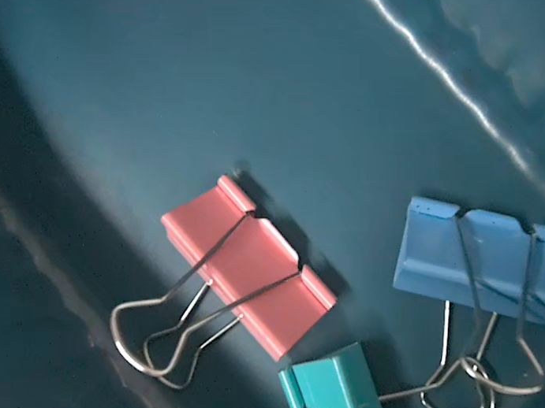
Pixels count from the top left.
The surface at (168, 355) appears at a camera distance of 17.2 centimeters.
Taking depth into account, the surface at (0, 96) and the surface at (67, 93) are 2.3 centimeters apart.
A string stretched from the surface at (187, 91) to the surface at (168, 355) would measure 8.0 centimeters.
